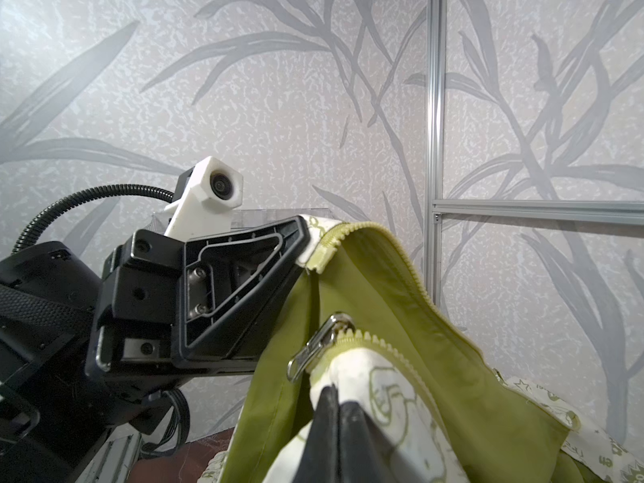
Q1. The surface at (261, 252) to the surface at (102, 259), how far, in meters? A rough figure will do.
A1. About 0.49 m

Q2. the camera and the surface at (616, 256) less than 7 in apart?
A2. No

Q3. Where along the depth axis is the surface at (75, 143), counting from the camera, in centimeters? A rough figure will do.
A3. About 47 cm

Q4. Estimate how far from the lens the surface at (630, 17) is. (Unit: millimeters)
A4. About 369 mm

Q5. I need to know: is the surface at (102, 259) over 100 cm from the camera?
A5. No

